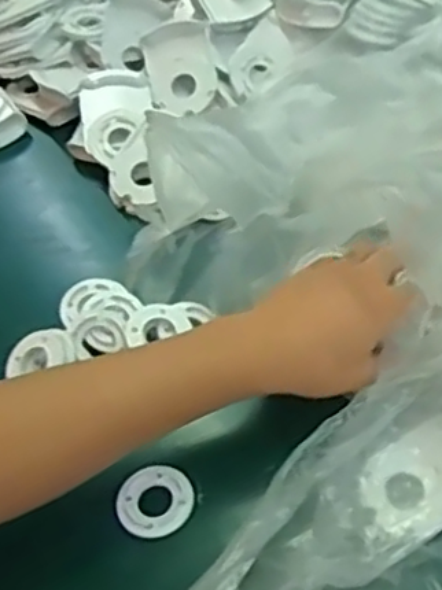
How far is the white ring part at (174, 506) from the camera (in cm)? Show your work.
Edge pixels: (114, 503), (195, 503)
Real size ≈ 4.8 cm
Apparent size = 195 - 114 = 81 px
Focal length ≈ 810 px
Distance from the camera = focal length × real size / apparent size = 810 × 4.8 / 81 = 48.0 cm
